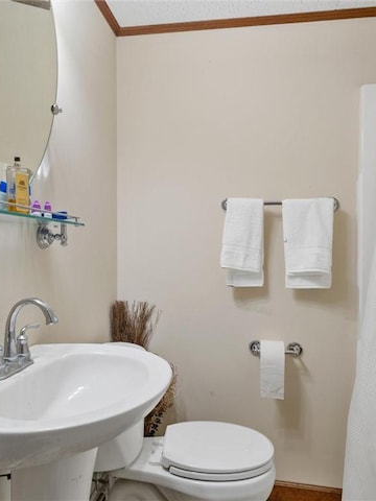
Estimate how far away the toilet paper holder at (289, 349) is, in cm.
163.0
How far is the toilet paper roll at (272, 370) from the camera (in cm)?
156.0
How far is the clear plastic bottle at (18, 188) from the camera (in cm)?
90.1
